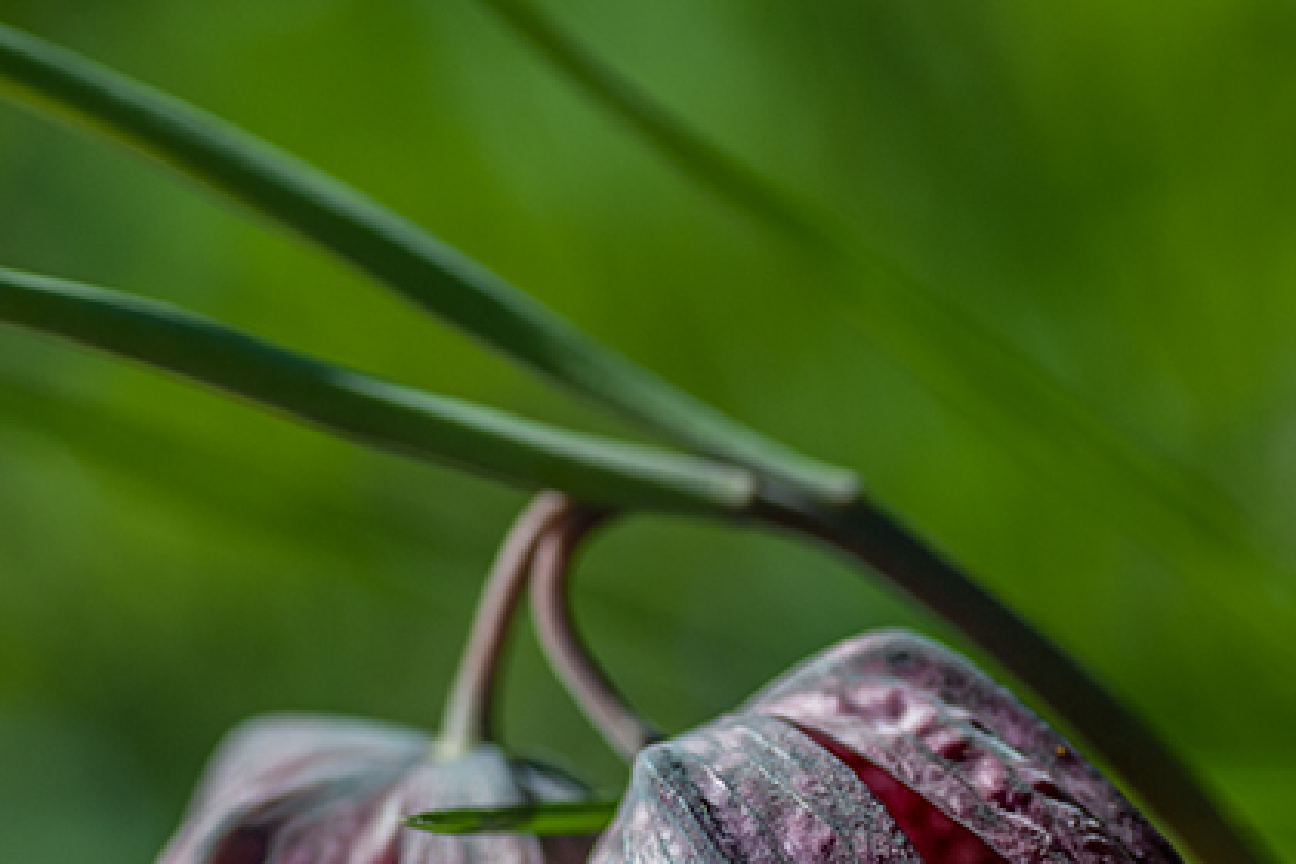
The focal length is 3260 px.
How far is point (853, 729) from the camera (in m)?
0.155
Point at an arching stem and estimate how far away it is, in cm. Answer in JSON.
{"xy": [569, 631], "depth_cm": 16.4}
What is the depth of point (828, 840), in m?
0.150
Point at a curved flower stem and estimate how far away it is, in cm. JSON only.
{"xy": [495, 627], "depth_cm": 16.9}
